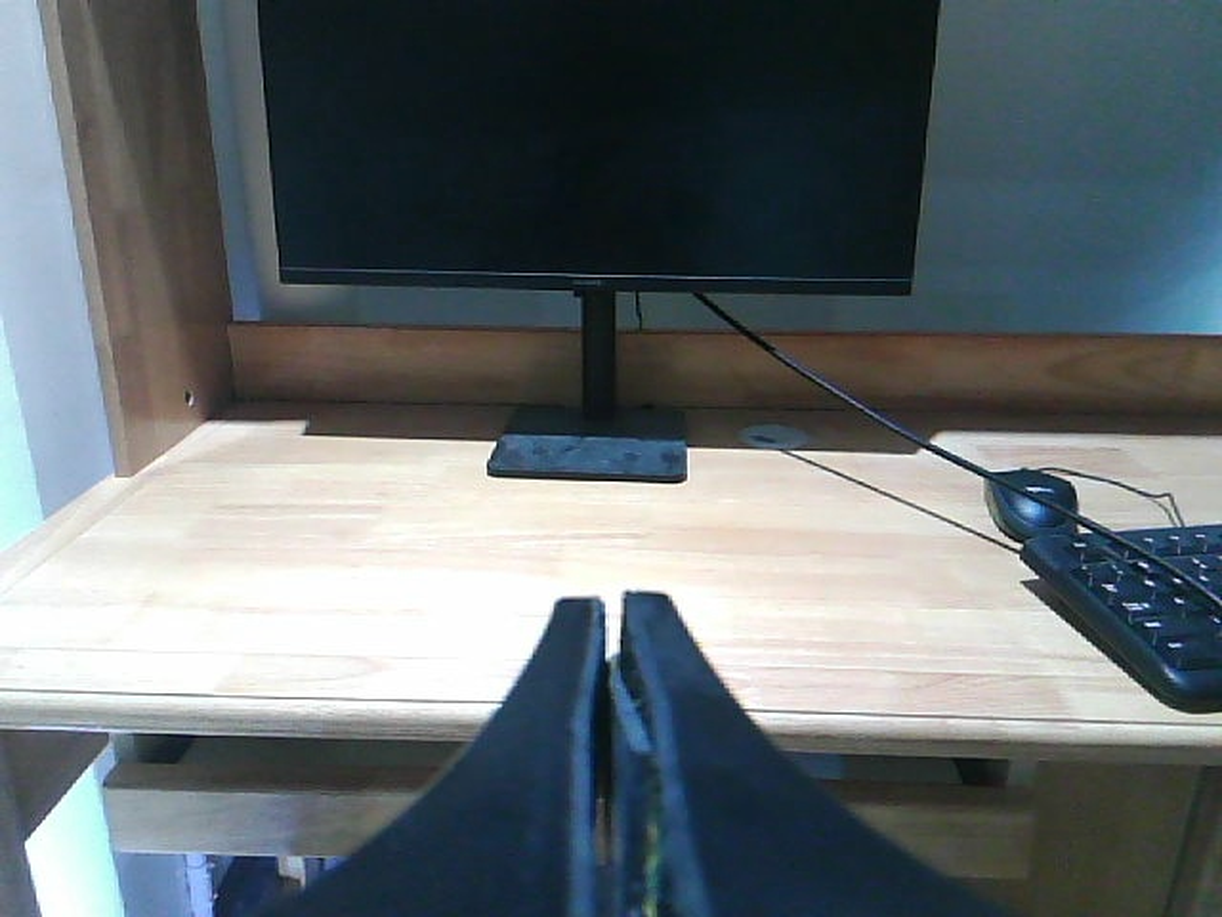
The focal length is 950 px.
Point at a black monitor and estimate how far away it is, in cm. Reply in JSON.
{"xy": [596, 144], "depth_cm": 76.9}
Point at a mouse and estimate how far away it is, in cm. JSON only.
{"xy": [1028, 509], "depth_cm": 70.3}
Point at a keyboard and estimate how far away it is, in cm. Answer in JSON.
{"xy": [1146, 608], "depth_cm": 55.7}
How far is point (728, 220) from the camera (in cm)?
78.1
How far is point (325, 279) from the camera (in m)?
0.812
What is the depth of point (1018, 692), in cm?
52.8
